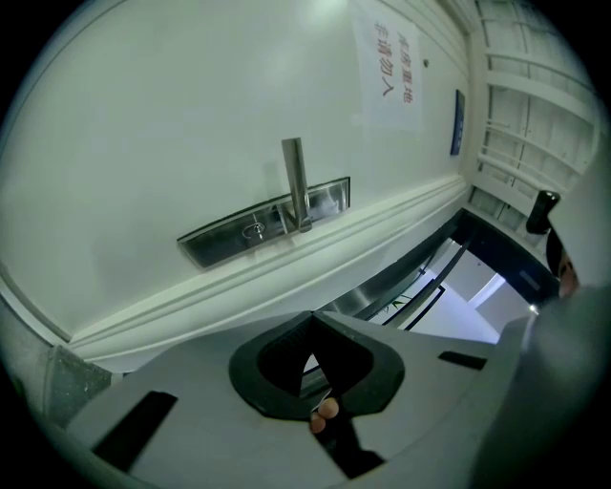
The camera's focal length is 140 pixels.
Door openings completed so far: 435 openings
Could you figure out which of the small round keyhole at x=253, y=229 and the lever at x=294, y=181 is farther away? The small round keyhole.
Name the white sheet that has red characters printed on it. a paper sign
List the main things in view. door, metal handle, paper sign, blue sign, gripper
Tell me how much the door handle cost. Can't tell from the photo
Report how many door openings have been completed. So far, 435 openings have been completed.
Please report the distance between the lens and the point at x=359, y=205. 0.315 m.
